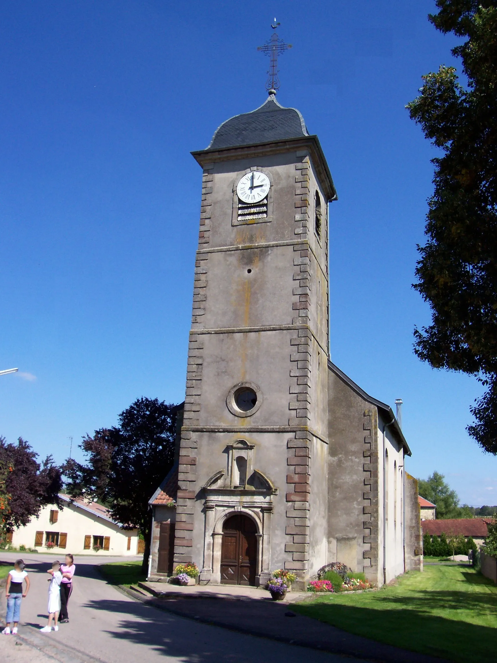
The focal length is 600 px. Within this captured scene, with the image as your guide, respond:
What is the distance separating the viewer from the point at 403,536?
28.3m

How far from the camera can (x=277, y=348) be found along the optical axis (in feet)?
62.5

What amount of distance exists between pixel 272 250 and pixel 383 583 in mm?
11723

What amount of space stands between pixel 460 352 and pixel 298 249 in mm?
9925

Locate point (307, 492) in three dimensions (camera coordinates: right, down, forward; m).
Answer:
(1.71, 4.66, 17.28)

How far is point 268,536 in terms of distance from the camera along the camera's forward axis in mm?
17234

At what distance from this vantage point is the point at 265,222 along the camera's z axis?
20.6 metres

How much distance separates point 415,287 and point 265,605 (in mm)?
8591

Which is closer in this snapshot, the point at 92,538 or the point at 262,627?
the point at 262,627

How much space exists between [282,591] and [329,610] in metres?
1.69

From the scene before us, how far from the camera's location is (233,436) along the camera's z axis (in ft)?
60.9

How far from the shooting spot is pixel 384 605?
14.9 meters

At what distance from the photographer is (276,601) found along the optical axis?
14938 mm

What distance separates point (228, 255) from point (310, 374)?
5.10m

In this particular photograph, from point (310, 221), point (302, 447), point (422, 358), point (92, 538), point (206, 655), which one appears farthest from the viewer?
point (92, 538)

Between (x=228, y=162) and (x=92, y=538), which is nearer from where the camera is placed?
(x=228, y=162)

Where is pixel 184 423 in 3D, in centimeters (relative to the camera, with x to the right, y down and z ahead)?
(-204, 294, 1916)

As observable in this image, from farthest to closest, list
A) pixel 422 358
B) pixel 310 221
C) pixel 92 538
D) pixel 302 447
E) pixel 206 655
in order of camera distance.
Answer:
pixel 92 538, pixel 310 221, pixel 302 447, pixel 422 358, pixel 206 655

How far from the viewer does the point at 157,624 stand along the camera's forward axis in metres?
11.7

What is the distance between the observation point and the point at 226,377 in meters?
19.3

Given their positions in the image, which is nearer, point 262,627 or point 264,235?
point 262,627

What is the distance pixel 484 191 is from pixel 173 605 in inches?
443

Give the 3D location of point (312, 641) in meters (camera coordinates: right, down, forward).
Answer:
(1.10, 5.34, 10.30)
